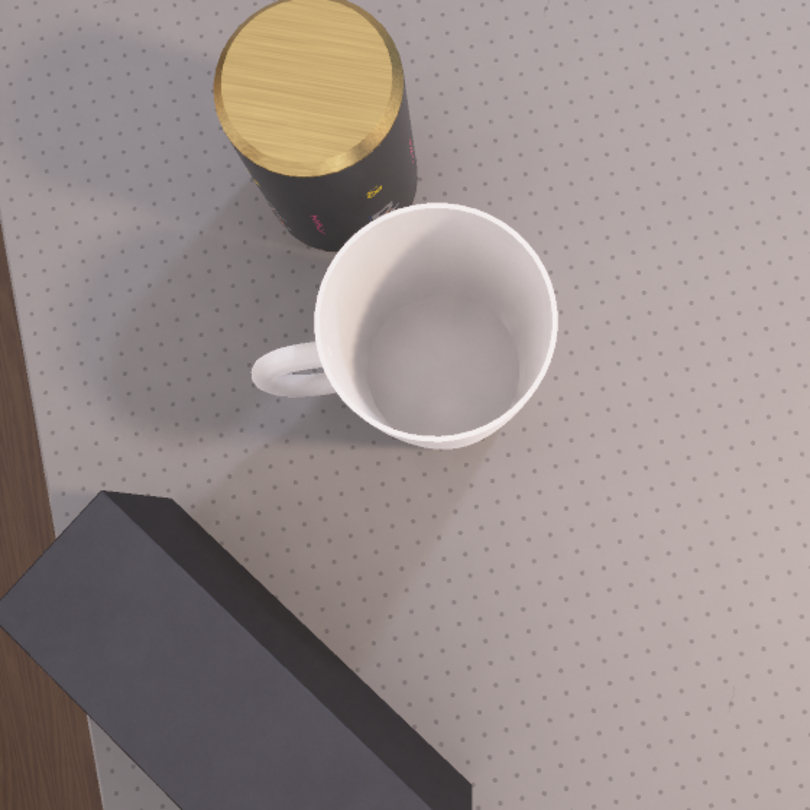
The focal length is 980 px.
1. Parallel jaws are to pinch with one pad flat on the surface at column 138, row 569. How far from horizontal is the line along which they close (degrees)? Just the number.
90
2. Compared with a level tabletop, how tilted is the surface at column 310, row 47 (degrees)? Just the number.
0
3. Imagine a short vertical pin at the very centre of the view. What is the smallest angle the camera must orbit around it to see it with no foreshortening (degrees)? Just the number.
82
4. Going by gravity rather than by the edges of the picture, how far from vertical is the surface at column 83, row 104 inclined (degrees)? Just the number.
90
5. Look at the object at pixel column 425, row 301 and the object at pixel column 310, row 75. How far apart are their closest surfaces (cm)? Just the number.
2.6
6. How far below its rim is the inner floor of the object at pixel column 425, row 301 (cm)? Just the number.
10.8
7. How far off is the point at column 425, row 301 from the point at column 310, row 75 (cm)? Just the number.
12.8
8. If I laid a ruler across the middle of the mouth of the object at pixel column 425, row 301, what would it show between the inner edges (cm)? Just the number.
8.4
